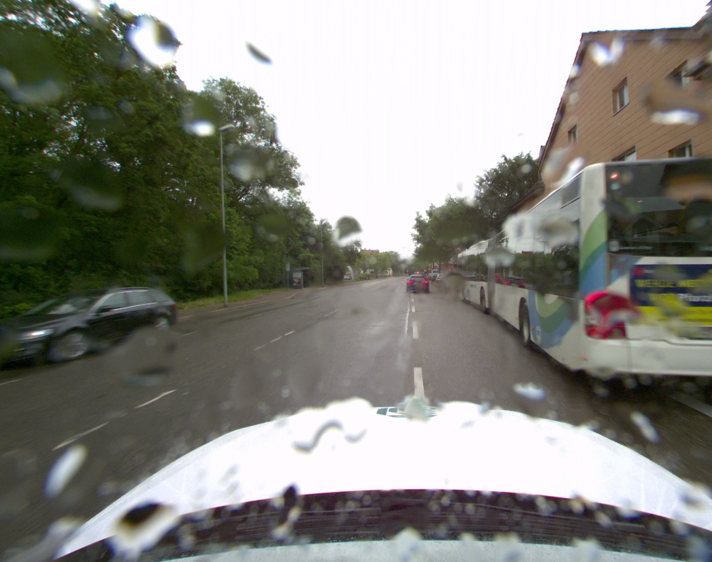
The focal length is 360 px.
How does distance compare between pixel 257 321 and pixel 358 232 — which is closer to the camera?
pixel 257 321

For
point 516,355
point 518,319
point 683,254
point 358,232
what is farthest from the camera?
point 358,232

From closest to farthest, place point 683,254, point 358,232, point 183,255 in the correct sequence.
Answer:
point 683,254
point 183,255
point 358,232

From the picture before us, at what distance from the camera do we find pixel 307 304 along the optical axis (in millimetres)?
19034

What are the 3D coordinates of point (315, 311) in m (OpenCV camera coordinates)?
(-1.56, 1.22, 15.05)

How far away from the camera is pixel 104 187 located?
20.8 m

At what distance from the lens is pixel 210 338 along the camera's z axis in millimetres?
9278

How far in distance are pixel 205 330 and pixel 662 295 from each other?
415 inches

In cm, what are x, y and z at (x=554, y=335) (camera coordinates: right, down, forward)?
(277, 75, 473)

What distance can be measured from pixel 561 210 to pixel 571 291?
104 centimetres

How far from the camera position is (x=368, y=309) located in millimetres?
14878

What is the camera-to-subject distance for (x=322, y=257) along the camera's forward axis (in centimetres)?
6234

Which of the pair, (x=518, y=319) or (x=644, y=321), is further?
(x=518, y=319)

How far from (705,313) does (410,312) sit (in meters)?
10.5

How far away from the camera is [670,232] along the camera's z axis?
347 centimetres

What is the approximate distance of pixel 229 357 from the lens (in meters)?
6.70

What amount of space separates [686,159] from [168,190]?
23779 mm

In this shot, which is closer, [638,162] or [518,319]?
[638,162]

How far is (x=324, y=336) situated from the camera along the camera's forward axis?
8513 millimetres

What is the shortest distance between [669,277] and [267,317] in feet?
40.2

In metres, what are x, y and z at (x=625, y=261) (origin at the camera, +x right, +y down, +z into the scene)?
(2.91, -0.21, 3.56)

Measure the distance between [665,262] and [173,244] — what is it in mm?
27011

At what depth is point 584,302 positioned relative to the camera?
12.2 feet
